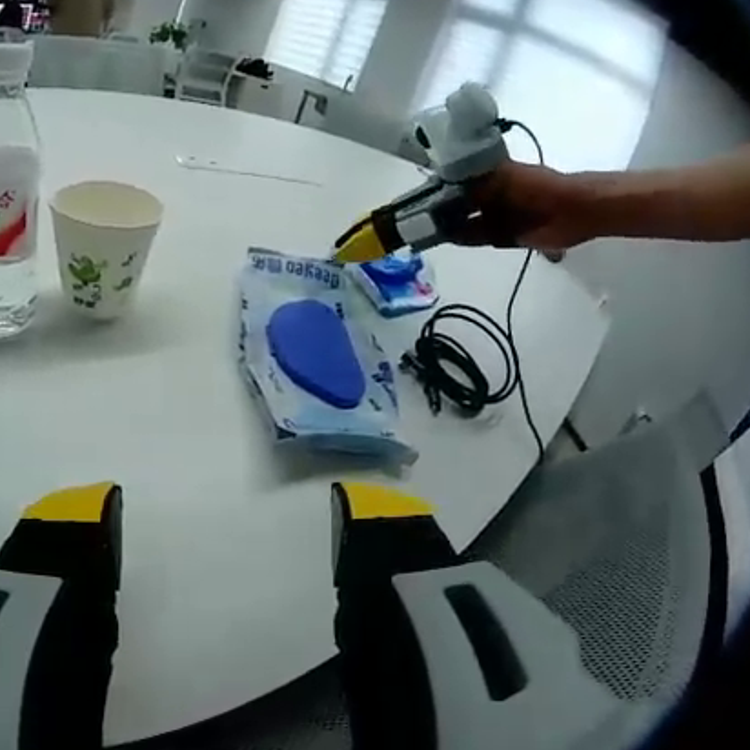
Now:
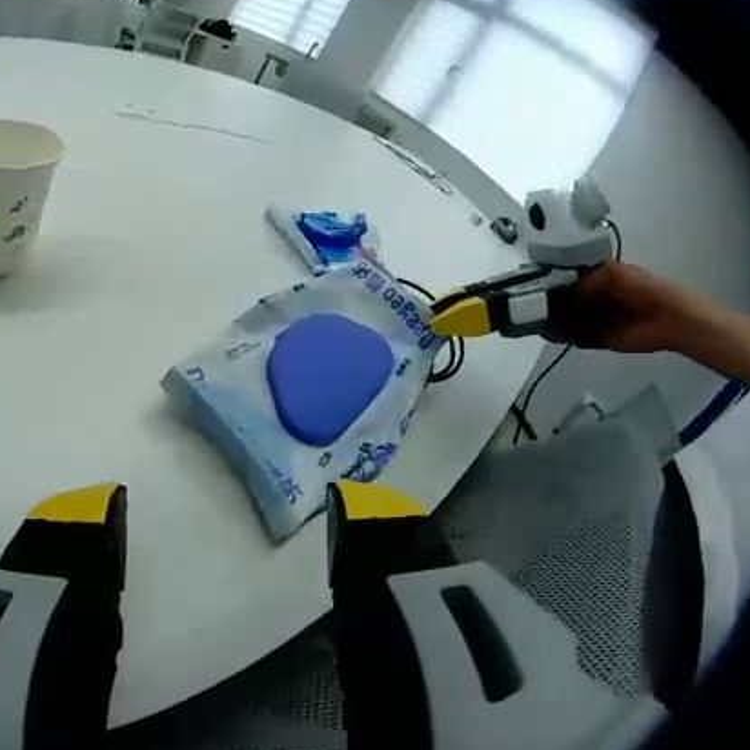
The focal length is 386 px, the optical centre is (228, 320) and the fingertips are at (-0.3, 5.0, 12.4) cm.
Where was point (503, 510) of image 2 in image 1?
[544, 529]
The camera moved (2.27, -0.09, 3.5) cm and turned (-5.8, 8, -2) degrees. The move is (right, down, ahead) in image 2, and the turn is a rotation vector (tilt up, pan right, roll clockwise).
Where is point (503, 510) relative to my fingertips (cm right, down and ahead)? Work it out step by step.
In image 1: (544, 529)
Lens distortion: too large to triangulate
Depth by eye ~ 21.7 cm
Right of the camera ~ 21.6 cm
Down from the camera ~ 15.0 cm
From the fingertips = (right, down, depth) - fingertips = (21.6, 15.0, 21.7) - (-0.3, 5.0, 12.4) = (21.9, 10.0, 9.3) cm
Between the fingers? no
